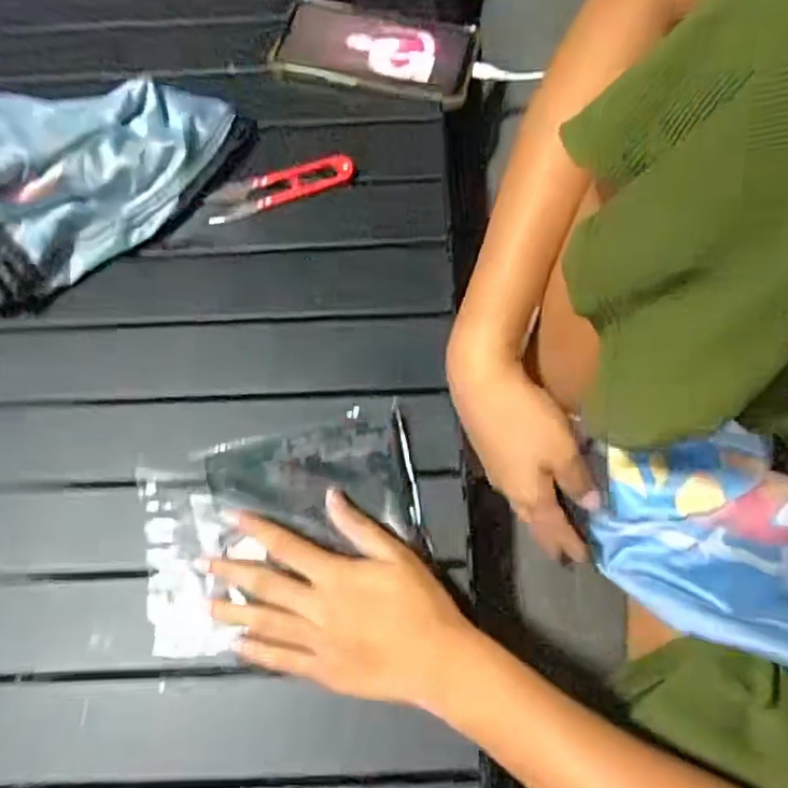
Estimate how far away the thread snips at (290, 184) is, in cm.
50.5
